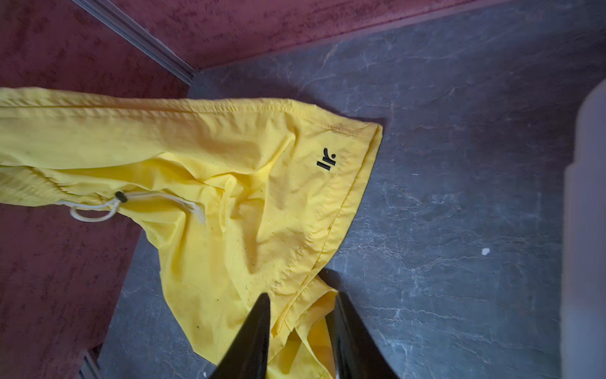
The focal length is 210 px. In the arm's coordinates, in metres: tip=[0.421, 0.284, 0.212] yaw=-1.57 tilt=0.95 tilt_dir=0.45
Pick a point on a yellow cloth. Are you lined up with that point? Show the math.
Yellow cloth: at (234, 155)
Going straight down, the gripper lands at: (381, 281)
Error right in the picture ≈ -0.151 m
Error up in the picture ≈ 0.149 m
Picture right, in the arm's axes = (cos(yaw), sin(yaw)) = (cos(-1.57), sin(-1.57)) = (0.001, -1.000)
Picture up, in the arm's axes = (-sin(yaw), cos(yaw)) = (1.000, 0.001)
Move = error right * picture right + error up * picture up = -0.151 * (0.001, -1.000) + 0.149 * (1.000, 0.001) = (0.149, 0.151) m
New position = tip + move = (0.421, 0.284) + (0.149, 0.151) = (0.570, 0.435) m
Length of the move = sqrt(0.149^2 + 0.151^2) = 0.212 m
Lined up (within 0.02 m)? 0.212 >= 0.02, so no
